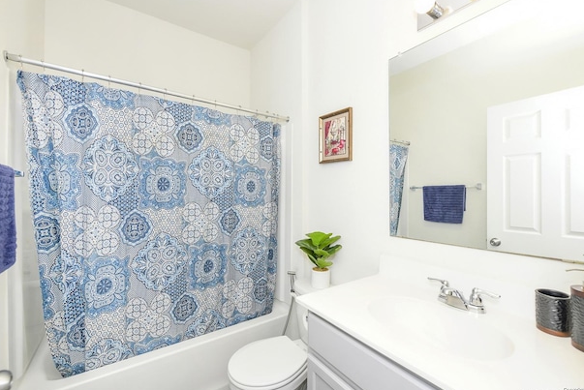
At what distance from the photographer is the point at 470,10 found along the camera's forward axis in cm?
99

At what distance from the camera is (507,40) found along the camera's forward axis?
0.90 meters

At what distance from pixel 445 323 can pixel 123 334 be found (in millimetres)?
1548

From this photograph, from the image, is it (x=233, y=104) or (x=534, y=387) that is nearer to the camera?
(x=534, y=387)

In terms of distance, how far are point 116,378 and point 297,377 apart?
0.90m

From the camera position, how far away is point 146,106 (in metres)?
1.40

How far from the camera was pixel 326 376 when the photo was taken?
2.83 ft

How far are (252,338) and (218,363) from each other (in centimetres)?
24

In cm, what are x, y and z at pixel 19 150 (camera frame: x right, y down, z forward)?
(-128, -21, 118)

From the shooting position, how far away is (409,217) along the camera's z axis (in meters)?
1.20

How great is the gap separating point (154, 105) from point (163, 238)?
76cm

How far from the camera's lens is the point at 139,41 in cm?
199

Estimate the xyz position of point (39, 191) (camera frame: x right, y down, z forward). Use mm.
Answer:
(-1170, -19, 1161)

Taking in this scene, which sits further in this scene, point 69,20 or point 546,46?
point 69,20

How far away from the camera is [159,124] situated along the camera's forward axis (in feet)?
4.71

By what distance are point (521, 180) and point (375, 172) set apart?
59cm

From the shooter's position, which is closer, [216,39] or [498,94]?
[498,94]

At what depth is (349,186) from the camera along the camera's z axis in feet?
4.90

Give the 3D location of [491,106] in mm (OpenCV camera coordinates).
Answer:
(763, -337, 944)

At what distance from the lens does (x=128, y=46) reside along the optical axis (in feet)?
6.37

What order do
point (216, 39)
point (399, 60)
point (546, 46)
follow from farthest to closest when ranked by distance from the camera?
1. point (216, 39)
2. point (399, 60)
3. point (546, 46)

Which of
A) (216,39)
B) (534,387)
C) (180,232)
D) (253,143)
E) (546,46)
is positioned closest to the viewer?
(534,387)

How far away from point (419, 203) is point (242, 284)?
49.8 inches
